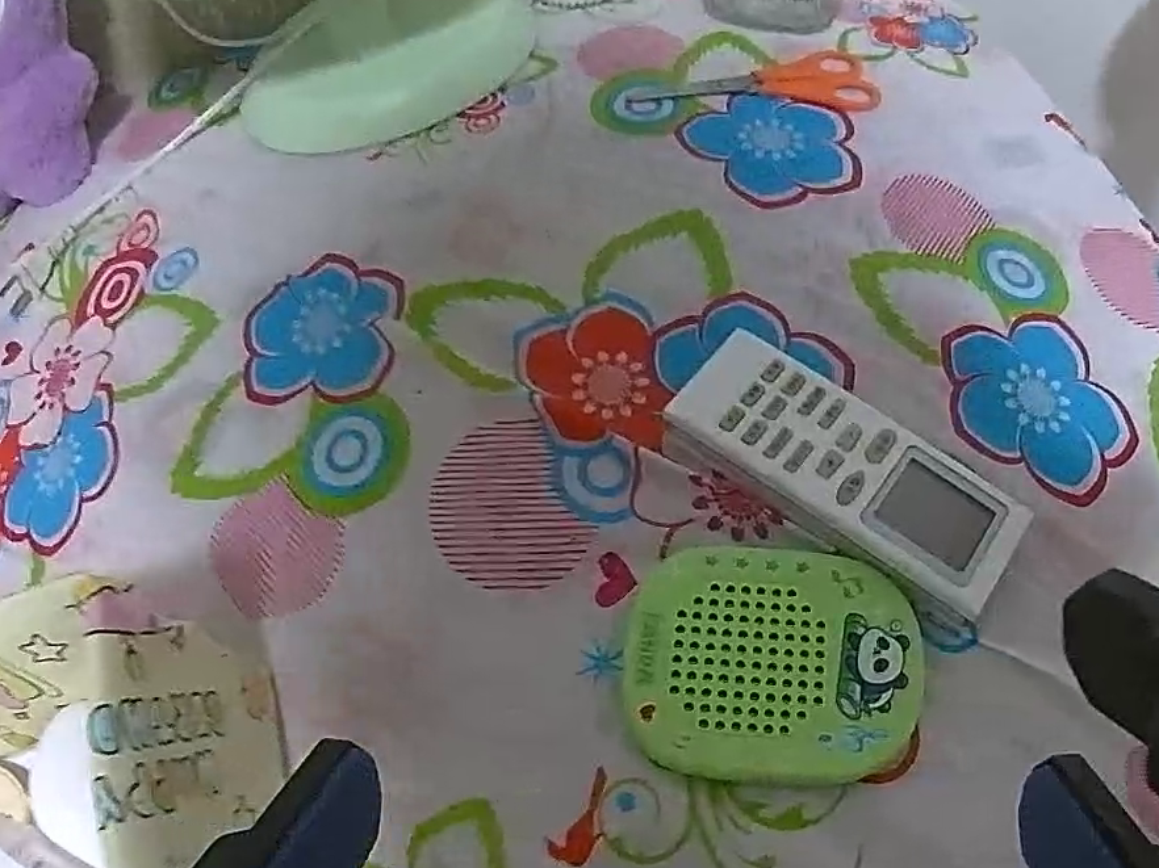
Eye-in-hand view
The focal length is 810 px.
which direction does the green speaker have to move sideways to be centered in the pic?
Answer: left
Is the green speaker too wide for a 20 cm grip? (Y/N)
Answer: N
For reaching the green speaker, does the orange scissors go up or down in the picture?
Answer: down
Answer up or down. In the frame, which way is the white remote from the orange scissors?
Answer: down
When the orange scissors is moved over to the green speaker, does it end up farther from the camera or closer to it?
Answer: closer
